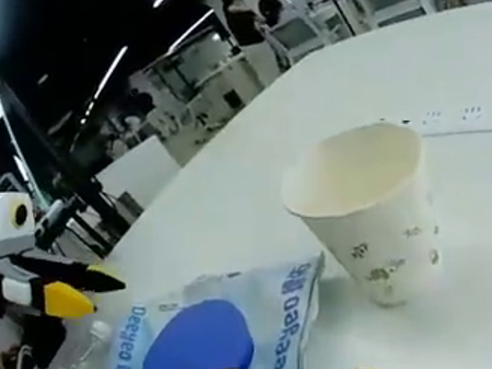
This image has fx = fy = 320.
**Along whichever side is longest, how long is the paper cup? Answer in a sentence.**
It's about 3.5 inches long.

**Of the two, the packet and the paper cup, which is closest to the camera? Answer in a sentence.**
The paper cup is nearer the lens.

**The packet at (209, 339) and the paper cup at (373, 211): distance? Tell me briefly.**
Looks like 6.0 inches.

